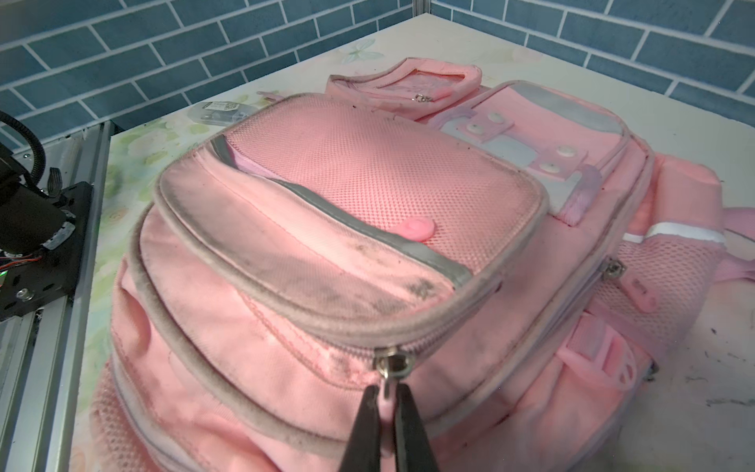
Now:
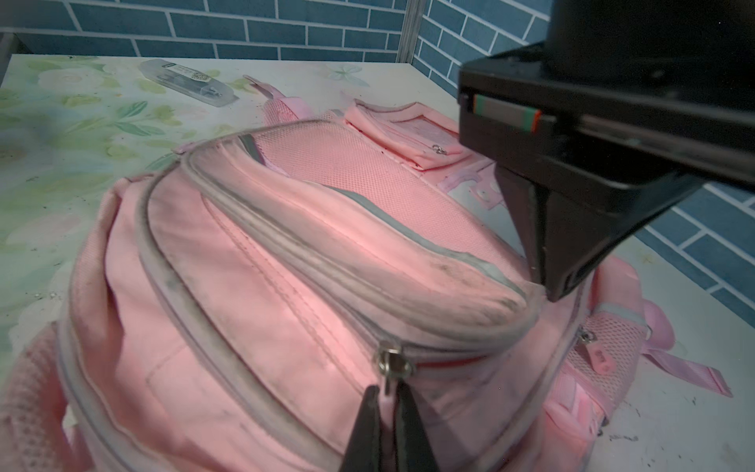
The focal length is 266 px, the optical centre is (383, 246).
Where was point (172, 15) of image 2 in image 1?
[204, 59]
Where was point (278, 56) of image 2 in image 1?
[297, 59]
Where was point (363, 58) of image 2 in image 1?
[378, 27]
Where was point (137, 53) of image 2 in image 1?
[189, 103]
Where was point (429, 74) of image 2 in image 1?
[451, 15]
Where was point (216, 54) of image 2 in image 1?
[245, 79]
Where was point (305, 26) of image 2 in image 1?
[313, 18]
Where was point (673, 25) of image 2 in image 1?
out of view
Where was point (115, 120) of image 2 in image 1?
hidden
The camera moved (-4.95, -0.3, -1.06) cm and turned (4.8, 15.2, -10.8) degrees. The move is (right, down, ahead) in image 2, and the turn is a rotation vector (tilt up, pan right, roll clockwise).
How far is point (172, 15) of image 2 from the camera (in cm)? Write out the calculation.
Same point in image 1: (204, 59)
Lens distortion: small, but non-square pixels can throw off triangulation
Depth by eye: about 47.1 cm
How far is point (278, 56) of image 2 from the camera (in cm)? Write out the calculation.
Same point in image 1: (297, 59)
Lens distortion: small, but non-square pixels can throw off triangulation
Depth by eye: about 59.5 cm
